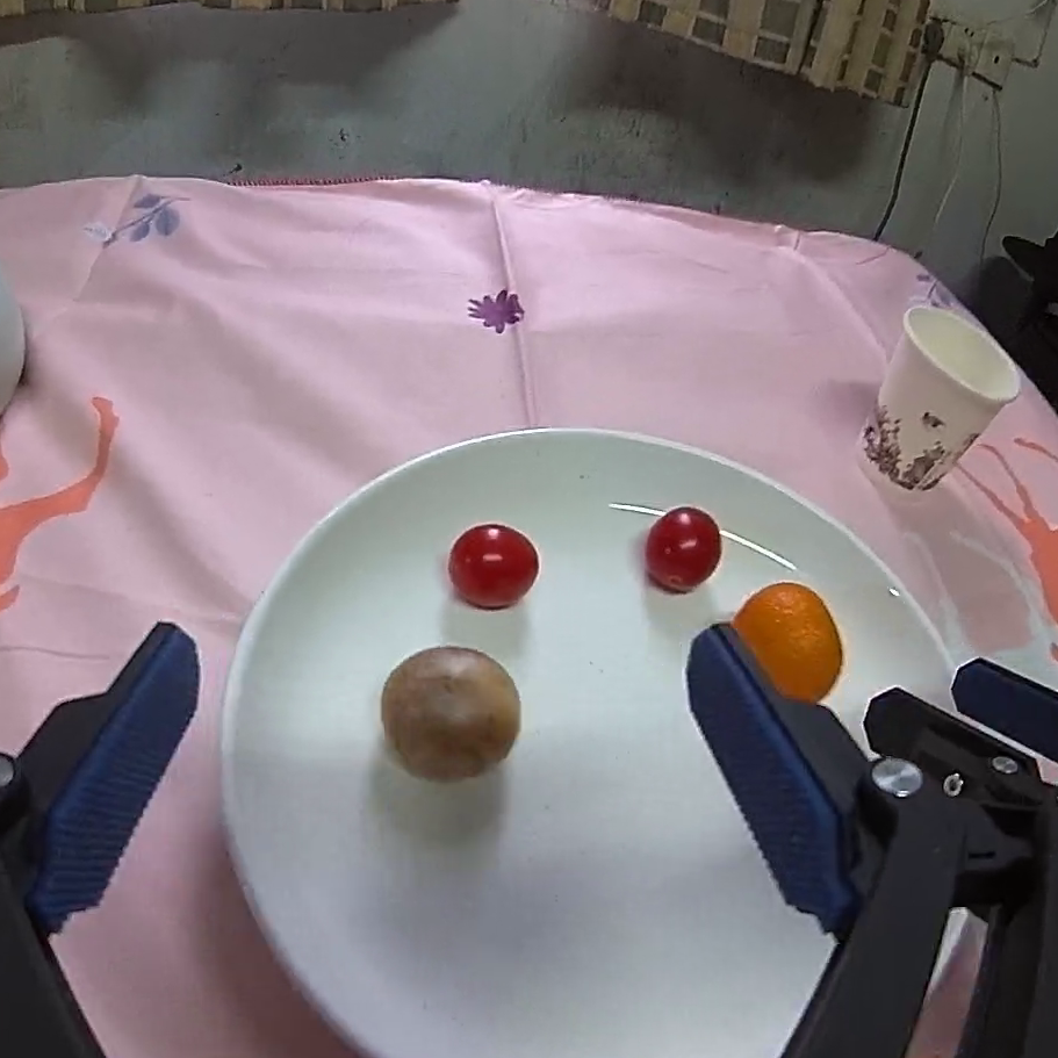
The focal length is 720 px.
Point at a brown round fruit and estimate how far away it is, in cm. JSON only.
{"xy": [450, 703], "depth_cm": 19.1}
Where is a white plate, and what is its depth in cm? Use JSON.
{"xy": [566, 944], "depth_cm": 16.5}
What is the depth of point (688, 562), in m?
0.252
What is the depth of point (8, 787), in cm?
6.6
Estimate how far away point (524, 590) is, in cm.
24.3
